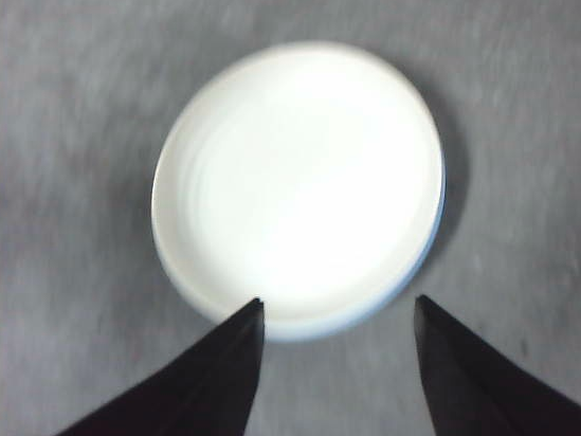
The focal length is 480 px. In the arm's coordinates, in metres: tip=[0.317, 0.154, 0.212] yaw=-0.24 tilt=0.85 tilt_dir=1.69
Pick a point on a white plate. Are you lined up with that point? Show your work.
White plate: pixel (298, 184)
Going straight down, the gripper lands at: (449, 366)
Offset right in the image ≈ -0.093 m
Offset up in the image ≈ 0.123 m
Image right, in the arm's axes = (cos(yaw), sin(yaw)) = (cos(-0.24), sin(-0.24)) = (0.971, -0.238)
Image up, in the arm's axes = (-sin(yaw), cos(yaw)) = (0.238, 0.971)
Move = offset right × image right + offset up × image up = -0.093 × (0.971, -0.238) + 0.123 × (0.238, 0.971) = (-0.061, 0.142) m
Target = tip + move = (0.317, 0.154) + (-0.061, 0.142) = (0.256, 0.296) m
Distance to move = √((-0.061)² + 0.142²) = 0.155 m
Lined up (within 0.02 m)? 0.155 ≥ 0.02, so no
